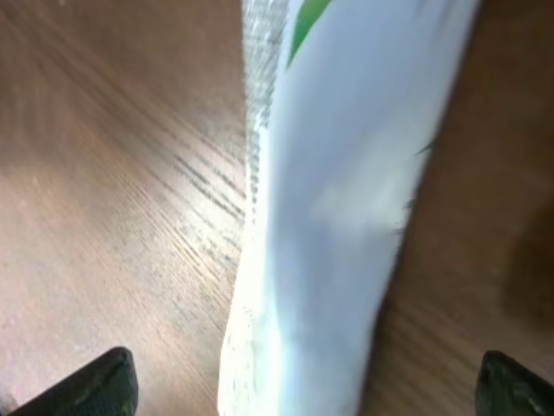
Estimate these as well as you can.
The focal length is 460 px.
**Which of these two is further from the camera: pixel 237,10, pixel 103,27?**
pixel 103,27

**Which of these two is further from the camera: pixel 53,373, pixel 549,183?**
pixel 53,373

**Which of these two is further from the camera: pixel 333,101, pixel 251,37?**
pixel 251,37

